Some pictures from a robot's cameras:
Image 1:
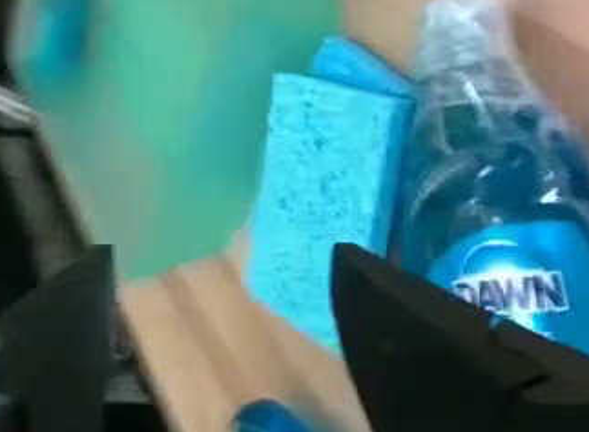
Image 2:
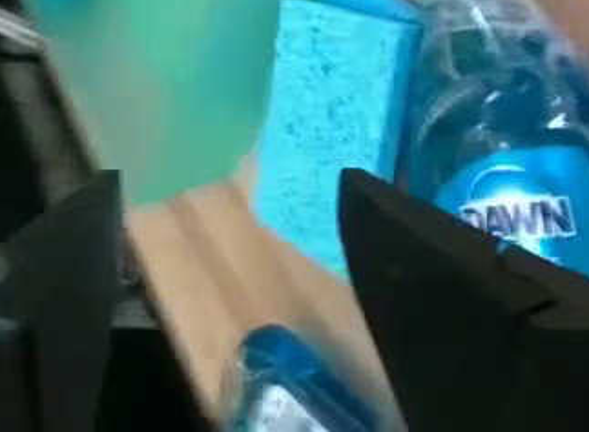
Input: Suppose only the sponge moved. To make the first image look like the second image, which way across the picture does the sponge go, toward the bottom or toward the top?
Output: Toward the top
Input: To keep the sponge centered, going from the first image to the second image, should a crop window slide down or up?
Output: Up
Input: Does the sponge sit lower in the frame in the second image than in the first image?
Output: No
